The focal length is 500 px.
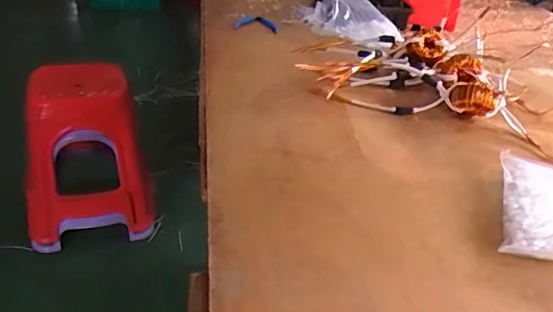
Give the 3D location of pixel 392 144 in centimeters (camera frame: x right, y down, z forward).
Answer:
(19.0, -1.9, 82.7)

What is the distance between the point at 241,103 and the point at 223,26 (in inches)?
15.91

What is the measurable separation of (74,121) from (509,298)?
1224 millimetres

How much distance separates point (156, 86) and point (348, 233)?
2.009 m

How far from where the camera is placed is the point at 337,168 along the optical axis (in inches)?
29.28

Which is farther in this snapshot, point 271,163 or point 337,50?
point 337,50

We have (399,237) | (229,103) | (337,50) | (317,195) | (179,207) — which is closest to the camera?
(399,237)

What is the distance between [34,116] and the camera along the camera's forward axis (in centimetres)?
141.6

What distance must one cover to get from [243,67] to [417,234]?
0.574 m

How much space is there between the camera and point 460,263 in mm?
590

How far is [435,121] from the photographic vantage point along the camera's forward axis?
0.908 meters

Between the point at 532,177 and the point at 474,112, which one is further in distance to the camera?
the point at 474,112

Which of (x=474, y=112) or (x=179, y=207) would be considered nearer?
(x=474, y=112)

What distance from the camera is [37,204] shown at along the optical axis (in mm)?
1468

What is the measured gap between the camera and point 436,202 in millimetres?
701

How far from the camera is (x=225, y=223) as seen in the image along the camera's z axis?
0.607 m

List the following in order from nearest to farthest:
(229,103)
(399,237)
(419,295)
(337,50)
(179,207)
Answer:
1. (419,295)
2. (399,237)
3. (229,103)
4. (337,50)
5. (179,207)

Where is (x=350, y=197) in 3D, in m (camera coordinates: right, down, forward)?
(0.100, 0.056, 0.679)

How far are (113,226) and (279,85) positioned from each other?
858 mm

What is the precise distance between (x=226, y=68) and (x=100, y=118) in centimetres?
55.8

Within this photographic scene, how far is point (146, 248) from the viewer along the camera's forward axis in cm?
170.5

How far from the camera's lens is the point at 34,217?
148.3 cm

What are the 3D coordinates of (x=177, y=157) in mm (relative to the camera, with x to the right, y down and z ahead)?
(-401, 5, 2035)
